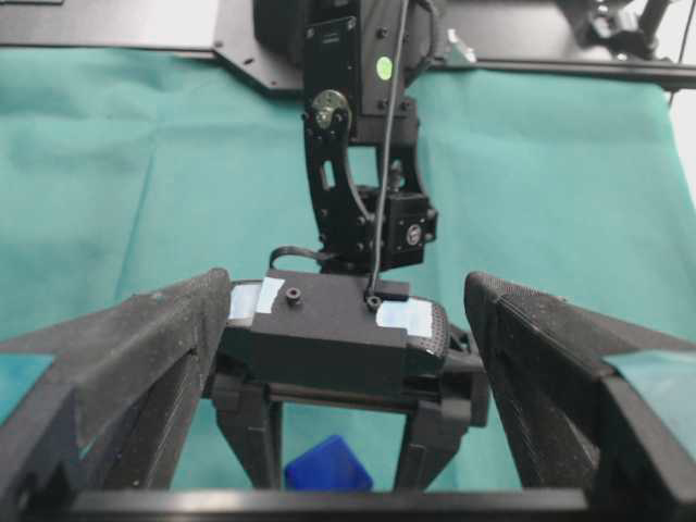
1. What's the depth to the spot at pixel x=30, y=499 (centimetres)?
8.5
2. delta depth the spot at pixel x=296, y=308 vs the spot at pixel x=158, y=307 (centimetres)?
11.6
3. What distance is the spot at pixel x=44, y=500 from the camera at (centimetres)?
8.5
